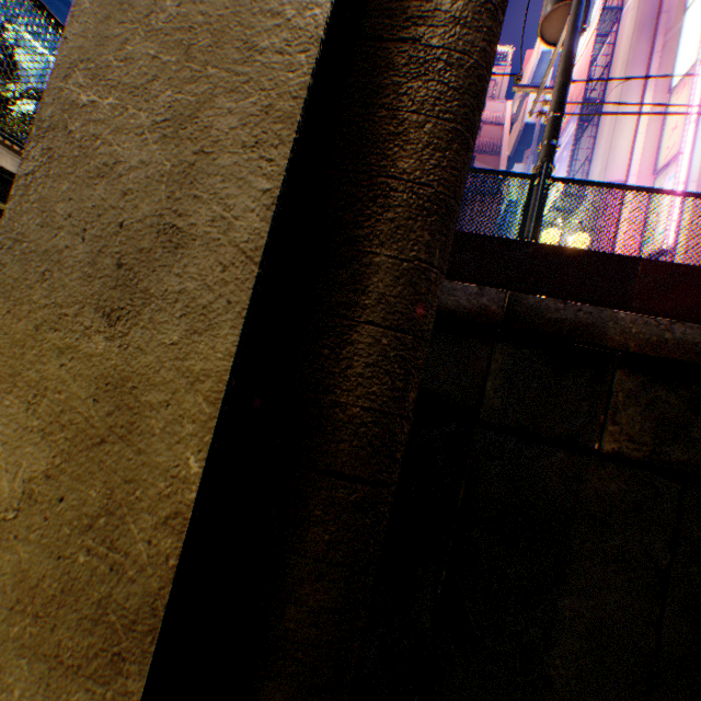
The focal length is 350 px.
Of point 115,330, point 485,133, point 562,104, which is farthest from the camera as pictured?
point 485,133

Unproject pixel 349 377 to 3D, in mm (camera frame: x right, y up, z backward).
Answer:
(-3, -139, -1811)

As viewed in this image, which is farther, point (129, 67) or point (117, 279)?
point (129, 67)

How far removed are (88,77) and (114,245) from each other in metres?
0.99

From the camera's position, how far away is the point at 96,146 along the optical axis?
180 cm

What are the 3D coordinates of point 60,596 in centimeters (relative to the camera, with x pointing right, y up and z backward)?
(-127, -107, -153)

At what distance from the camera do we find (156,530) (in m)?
1.49

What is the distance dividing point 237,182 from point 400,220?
0.83m

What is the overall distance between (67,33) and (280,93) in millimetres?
1386

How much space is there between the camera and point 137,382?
5.21ft

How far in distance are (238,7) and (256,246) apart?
1.26 meters

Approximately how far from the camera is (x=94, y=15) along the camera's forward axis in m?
1.91

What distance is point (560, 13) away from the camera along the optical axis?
5.85 m

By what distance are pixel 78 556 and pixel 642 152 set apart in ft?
65.1

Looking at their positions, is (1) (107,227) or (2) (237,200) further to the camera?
(1) (107,227)

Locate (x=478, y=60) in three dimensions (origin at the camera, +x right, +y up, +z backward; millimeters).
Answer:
(719, 1633, -1976)

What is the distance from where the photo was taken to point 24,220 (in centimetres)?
183

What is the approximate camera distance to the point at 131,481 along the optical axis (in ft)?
5.04

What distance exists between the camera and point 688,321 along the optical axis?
3.75 meters

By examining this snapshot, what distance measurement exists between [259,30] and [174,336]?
5.03ft

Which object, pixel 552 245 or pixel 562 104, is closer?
pixel 552 245

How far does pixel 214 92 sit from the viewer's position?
1702 millimetres

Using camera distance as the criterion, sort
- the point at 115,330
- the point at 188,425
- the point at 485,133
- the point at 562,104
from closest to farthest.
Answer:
the point at 188,425 < the point at 115,330 < the point at 562,104 < the point at 485,133
